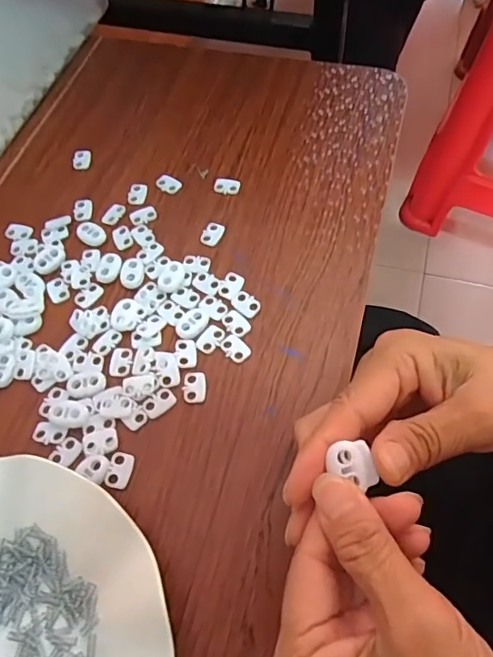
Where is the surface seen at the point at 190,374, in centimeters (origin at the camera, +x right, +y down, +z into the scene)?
(-3.3, 2.7, 30.2)

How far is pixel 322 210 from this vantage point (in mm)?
363

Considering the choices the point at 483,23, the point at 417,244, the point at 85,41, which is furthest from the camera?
the point at 483,23

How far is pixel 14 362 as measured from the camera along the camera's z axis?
1.015 ft

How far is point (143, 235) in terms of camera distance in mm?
356

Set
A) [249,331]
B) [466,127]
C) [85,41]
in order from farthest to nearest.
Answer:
[466,127] → [85,41] → [249,331]

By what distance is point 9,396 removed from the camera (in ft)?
0.994

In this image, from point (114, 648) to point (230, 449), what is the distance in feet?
0.347

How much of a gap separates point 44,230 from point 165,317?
11.9cm

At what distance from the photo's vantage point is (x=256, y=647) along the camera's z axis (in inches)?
9.19

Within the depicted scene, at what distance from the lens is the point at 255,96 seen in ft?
1.381

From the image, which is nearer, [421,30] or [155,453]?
[155,453]

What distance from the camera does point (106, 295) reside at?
0.335 m

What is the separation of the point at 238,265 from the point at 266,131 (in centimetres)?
13.1

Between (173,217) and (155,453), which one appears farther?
(173,217)

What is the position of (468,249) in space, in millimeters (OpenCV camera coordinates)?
(423, -150, 965)

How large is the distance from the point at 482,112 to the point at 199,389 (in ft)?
2.419

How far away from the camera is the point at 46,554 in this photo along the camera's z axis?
24.8cm

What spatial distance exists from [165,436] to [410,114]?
4.463 feet

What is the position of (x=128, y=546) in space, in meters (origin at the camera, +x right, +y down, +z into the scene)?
(-0.055, 0.102, 0.238)

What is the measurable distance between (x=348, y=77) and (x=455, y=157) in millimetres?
525

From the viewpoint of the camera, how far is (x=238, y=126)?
16.04 inches

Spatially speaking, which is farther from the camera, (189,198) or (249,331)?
(189,198)
